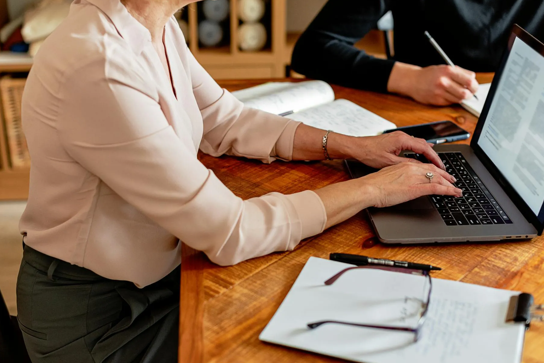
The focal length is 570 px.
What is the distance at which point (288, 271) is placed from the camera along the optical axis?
87 cm

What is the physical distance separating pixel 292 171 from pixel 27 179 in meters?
1.91

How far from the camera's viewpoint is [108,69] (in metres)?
0.81

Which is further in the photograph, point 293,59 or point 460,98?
point 293,59

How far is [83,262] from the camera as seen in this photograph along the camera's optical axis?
0.97 m

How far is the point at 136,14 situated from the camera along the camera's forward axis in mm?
967

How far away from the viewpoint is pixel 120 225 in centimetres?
95

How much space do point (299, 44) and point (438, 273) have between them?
3.66ft

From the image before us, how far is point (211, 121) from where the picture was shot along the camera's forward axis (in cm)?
126

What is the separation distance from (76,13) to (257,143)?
1.55ft

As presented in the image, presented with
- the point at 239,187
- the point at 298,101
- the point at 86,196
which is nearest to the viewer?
the point at 86,196

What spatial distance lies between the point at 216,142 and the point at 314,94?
36 centimetres

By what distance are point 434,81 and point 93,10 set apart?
3.08ft

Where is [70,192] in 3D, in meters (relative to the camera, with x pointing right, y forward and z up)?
(-0.33, 0.93, -0.02)

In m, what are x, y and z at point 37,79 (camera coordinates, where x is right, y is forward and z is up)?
(-0.36, 0.87, 0.16)

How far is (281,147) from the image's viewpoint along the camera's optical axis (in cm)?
123

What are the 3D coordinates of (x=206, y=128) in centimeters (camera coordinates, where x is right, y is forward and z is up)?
(-15, 126, 12)

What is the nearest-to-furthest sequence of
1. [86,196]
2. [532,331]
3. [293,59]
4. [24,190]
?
1. [532,331]
2. [86,196]
3. [293,59]
4. [24,190]

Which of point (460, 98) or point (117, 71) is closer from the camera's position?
point (117, 71)

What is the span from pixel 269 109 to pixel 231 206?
566 mm

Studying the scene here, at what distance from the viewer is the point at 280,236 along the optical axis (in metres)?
0.90

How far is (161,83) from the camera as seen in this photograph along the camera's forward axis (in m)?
0.95

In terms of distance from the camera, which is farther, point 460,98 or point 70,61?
point 460,98
